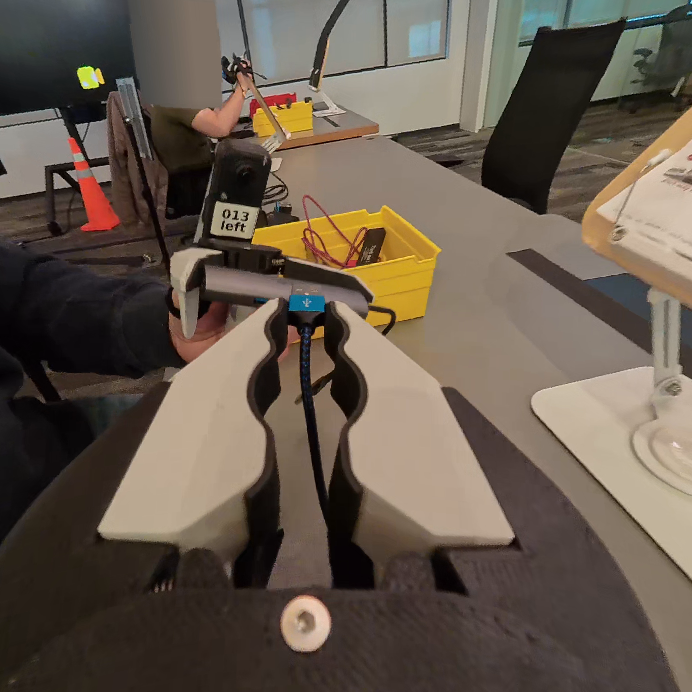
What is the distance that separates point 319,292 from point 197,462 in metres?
0.21

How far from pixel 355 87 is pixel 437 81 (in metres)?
0.98

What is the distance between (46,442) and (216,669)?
429 millimetres

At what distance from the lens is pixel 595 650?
55 millimetres

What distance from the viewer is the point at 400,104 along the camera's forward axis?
4965 millimetres

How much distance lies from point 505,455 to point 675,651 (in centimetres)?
30.6

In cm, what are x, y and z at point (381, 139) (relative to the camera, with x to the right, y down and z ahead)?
(13.6, -87.8, 175.4)

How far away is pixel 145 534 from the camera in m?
0.06

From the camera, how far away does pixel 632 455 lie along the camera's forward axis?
0.39 m

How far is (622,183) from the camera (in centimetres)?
39.2

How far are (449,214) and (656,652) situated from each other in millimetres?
964

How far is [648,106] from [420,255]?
6.01 meters

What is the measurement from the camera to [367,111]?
4.91m

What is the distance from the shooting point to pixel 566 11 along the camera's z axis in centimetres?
481.6

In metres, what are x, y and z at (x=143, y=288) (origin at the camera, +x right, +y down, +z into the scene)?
(-0.205, -0.058, 0.386)

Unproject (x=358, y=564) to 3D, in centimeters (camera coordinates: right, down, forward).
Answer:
(0.7, 16.7, 31.5)

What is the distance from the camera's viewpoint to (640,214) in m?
0.34

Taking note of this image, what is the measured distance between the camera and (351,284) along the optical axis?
30.2cm
